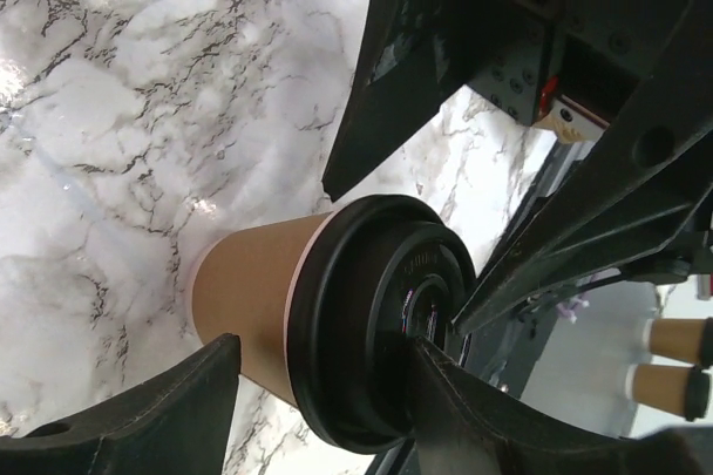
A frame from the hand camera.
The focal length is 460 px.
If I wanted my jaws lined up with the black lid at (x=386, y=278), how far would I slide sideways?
Right: 1.9 centimeters
